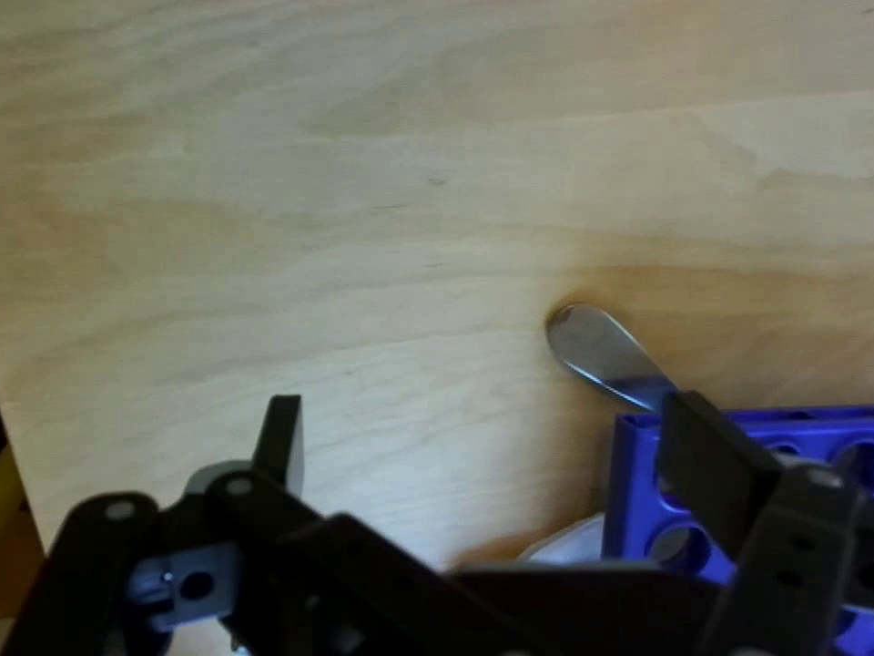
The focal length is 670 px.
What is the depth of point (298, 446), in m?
0.14
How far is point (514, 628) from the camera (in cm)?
7.3
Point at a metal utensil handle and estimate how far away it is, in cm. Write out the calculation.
Location: (597, 352)
Edge pixels: (590, 382), (629, 331)
Span in pixels = sqrt((629 - 590)**2 + (382 - 331)**2) = 64 px
True span ~ 2.5 cm
Depth = focal length * true span / span in pixels = 670 * 2.5 / 64 = 26.2 cm
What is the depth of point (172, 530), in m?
0.11
